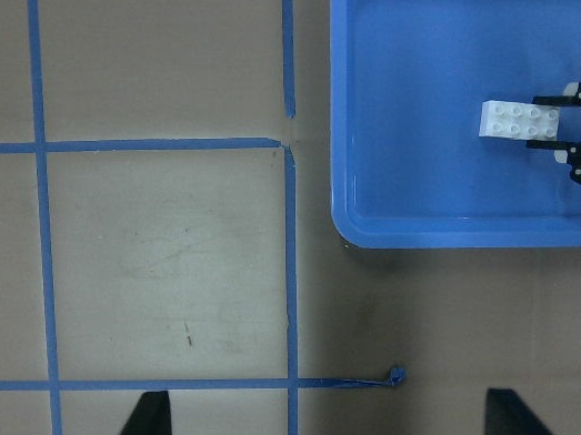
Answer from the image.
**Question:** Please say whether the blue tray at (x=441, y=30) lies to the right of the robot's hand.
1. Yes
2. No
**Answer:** 1

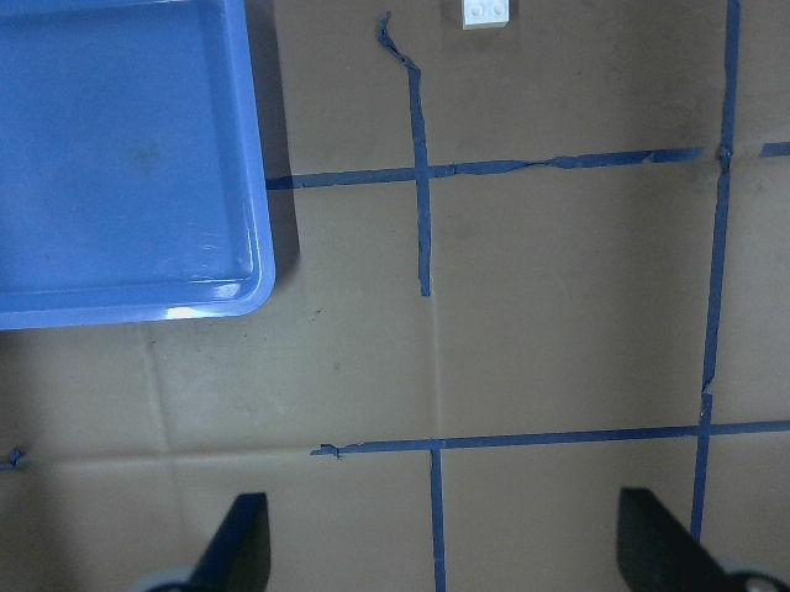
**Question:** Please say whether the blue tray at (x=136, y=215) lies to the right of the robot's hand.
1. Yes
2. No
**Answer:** 2

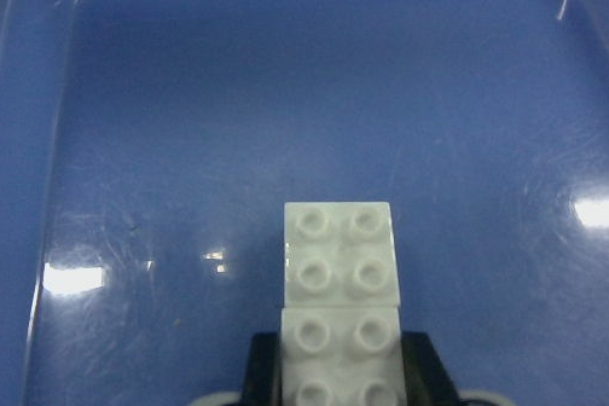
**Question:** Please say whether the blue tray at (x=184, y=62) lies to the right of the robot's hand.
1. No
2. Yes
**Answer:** 1

